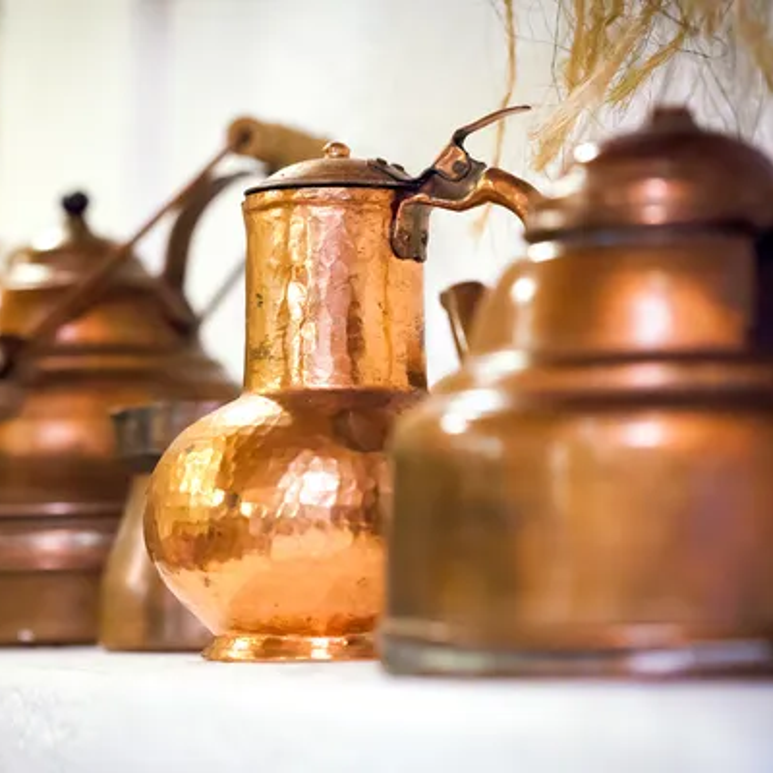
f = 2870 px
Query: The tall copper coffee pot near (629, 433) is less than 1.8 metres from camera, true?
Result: Yes
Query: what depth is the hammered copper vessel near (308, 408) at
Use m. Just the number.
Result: 1.29
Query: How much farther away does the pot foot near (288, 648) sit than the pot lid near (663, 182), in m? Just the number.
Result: 0.20
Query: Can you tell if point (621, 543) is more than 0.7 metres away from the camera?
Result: Yes
